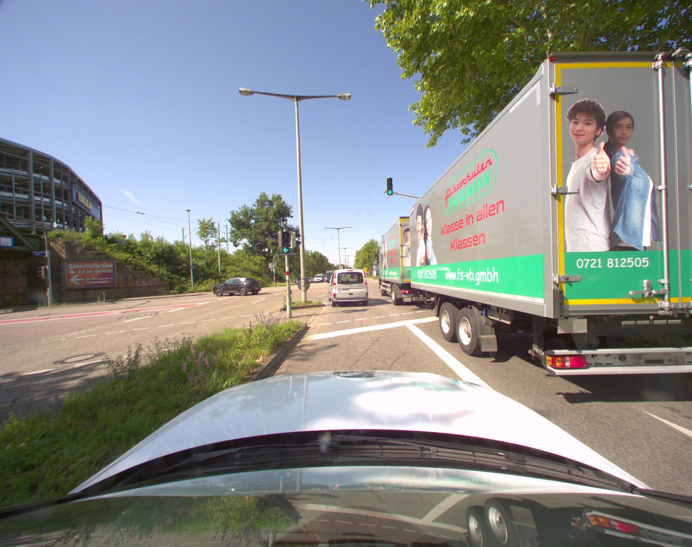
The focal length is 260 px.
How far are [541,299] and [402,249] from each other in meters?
7.41

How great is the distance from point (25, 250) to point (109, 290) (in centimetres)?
702

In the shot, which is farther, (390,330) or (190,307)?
(190,307)

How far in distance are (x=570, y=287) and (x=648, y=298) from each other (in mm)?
682

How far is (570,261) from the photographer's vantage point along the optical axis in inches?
98.9

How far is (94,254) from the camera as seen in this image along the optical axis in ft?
88.1

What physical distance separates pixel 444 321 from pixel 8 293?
124 feet

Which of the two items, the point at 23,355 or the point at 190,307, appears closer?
the point at 23,355

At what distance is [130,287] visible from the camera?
28295 millimetres

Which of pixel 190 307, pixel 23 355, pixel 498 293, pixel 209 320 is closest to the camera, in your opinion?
pixel 498 293

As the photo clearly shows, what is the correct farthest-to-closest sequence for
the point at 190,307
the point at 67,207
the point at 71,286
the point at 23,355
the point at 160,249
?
the point at 67,207, the point at 160,249, the point at 71,286, the point at 190,307, the point at 23,355

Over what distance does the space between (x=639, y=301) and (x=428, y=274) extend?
14.2ft

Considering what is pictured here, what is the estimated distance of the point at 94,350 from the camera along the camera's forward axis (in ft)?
20.9

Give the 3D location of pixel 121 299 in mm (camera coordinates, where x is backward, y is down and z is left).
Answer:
(-27813, 2854, 24620)

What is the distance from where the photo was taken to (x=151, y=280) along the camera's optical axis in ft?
96.6

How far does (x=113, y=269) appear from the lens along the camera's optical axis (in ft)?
89.9

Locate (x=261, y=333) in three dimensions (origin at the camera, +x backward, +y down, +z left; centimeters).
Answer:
(-561, 131, 194)

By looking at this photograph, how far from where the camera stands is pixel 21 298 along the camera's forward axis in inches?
943

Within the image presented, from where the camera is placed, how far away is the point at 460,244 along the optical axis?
4637 mm

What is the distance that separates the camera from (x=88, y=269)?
2640cm

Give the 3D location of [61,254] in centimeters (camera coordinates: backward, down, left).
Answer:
(-2563, -172, 2866)

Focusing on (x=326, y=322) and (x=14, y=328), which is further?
(x=14, y=328)

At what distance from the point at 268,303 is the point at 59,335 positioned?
8.78 metres
